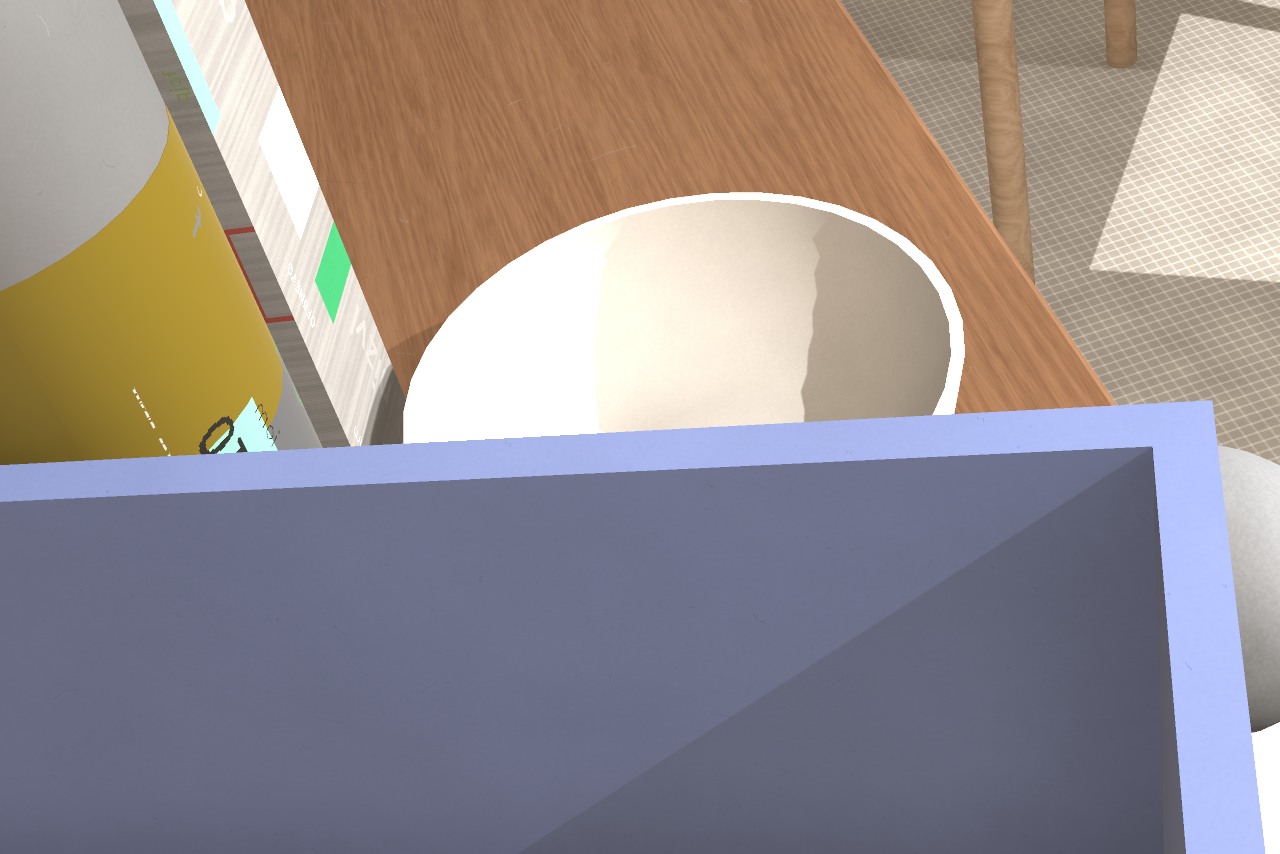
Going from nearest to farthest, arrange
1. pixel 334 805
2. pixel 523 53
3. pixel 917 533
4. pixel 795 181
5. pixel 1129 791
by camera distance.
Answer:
pixel 917 533, pixel 1129 791, pixel 334 805, pixel 795 181, pixel 523 53

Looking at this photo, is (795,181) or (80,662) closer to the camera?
(80,662)

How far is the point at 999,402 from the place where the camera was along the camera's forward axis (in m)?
0.45

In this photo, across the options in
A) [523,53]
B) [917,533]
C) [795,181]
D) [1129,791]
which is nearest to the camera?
[917,533]

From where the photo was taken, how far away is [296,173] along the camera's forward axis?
16.06 inches

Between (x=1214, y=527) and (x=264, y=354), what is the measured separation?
187mm

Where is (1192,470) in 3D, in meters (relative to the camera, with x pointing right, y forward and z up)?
(0.078, 0.258, -0.006)

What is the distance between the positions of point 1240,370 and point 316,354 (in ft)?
3.70

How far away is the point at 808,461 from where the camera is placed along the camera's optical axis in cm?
27.5

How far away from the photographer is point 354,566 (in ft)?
1.01

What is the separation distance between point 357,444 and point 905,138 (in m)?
0.20

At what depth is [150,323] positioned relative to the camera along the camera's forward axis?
321mm

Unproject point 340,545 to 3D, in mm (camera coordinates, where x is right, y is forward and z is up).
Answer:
(-50, 304, -20)

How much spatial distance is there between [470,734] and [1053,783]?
0.10m

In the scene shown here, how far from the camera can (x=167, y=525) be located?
30.6 cm

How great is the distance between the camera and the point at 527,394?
0.46 meters

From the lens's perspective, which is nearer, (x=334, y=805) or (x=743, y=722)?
(x=743, y=722)

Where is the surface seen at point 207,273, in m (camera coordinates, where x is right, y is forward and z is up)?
(-0.079, 0.333, 0.028)

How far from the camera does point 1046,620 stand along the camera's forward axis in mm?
293

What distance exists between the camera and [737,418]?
45.6 centimetres

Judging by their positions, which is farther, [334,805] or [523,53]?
[523,53]

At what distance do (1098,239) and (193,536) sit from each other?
1.34m

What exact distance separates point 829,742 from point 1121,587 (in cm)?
6.5
